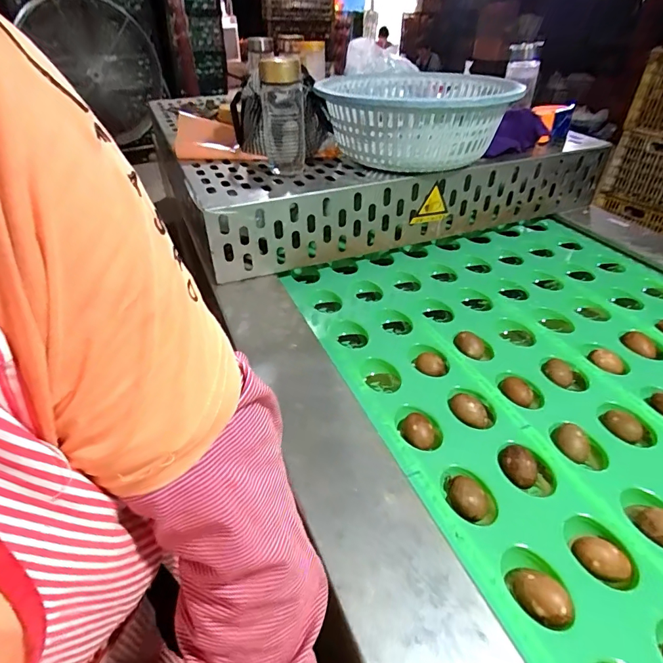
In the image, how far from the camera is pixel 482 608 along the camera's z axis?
0.36 m

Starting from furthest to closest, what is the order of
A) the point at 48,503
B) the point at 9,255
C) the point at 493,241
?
the point at 493,241, the point at 48,503, the point at 9,255

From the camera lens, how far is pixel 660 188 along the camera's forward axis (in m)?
1.42

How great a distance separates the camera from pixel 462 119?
677mm

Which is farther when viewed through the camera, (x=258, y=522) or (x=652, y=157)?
(x=652, y=157)

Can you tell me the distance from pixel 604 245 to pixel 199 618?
37.79 inches

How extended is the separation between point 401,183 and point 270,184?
235mm

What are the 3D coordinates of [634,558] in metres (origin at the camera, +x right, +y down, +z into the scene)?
(0.290, 0.218, 0.411)

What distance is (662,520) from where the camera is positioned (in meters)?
0.43

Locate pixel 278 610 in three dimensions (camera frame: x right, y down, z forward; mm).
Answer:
(-31, 161, 248)

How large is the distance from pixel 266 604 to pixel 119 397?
0.507 feet

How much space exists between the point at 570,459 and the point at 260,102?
0.76 metres

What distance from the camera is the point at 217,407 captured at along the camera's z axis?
0.20m

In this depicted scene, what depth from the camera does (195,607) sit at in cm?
25.5

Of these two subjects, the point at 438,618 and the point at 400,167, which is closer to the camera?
the point at 438,618

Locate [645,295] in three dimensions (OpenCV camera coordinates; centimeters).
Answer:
(55.4, -6.4, 75.8)

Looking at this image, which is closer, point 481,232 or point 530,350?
point 530,350

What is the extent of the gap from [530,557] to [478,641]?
0.11 m

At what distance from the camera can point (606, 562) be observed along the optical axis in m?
0.40

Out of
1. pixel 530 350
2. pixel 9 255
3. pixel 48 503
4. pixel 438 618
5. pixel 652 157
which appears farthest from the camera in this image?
pixel 652 157

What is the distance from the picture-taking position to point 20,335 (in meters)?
0.14

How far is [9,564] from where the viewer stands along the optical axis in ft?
0.55

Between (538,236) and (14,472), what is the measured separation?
99.1cm
